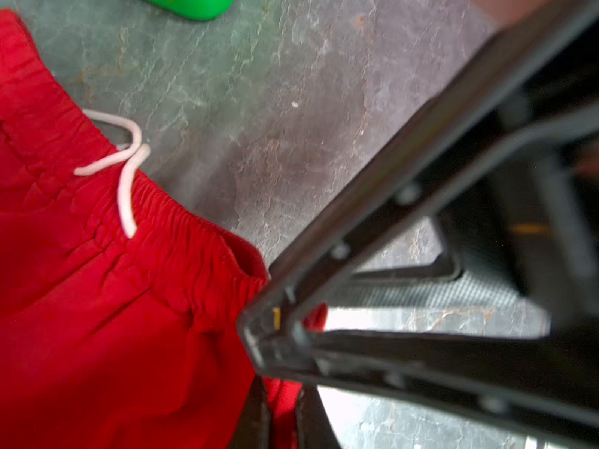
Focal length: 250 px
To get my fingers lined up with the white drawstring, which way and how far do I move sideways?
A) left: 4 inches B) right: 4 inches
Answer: A
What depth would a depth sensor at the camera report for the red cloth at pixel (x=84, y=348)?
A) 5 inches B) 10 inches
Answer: A
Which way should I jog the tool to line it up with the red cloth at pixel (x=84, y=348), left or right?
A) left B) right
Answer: A
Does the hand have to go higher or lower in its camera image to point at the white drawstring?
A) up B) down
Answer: A
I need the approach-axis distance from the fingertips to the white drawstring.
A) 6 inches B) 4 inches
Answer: B
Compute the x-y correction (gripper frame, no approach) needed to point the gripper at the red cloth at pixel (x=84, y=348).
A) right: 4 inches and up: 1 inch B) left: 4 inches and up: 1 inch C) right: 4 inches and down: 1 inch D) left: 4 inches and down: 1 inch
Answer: D
